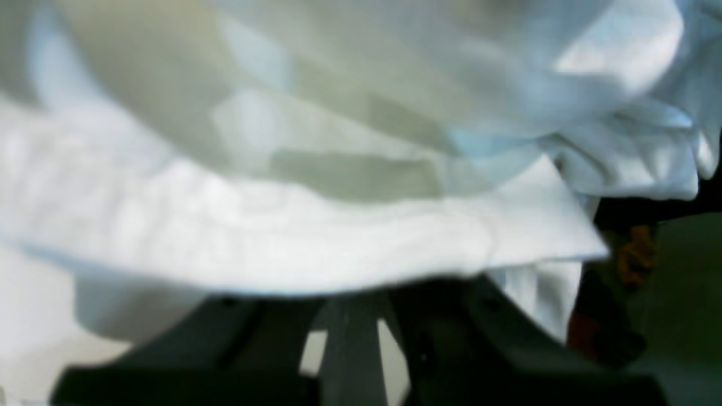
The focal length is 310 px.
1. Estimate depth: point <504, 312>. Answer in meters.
0.065
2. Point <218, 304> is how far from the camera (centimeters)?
6.4
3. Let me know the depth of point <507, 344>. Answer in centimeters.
5.5
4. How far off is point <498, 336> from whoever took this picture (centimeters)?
5.7
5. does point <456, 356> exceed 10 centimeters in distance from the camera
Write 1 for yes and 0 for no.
0
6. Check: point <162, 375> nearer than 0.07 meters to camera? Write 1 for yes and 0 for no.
1
